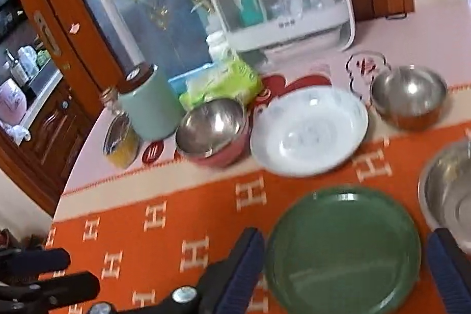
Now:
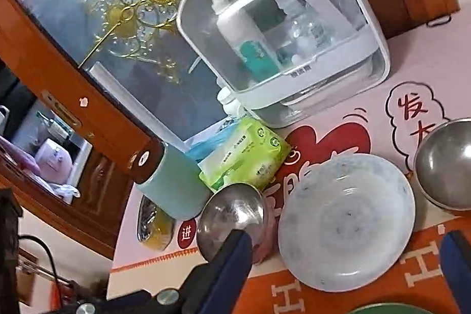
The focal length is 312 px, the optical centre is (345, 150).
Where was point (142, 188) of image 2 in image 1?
[125, 100]
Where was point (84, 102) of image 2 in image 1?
[75, 28]
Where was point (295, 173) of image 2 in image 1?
[265, 104]
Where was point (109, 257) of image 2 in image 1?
[47, 210]
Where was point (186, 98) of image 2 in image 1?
[169, 43]
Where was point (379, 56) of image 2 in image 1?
[347, 28]
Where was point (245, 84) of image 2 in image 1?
[238, 27]
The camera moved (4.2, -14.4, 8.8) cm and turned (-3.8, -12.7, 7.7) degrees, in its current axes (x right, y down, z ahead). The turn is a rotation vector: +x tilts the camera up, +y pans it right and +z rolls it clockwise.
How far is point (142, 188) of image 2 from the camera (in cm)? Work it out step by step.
Match in image 1: (125, 100)
Lens distortion: too large to triangulate
Depth by eye ≈ 44.3 cm
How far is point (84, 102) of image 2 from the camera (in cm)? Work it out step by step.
Match in image 1: (75, 28)
Lens distortion: too large to triangulate
Depth by eye ≈ 55.7 cm
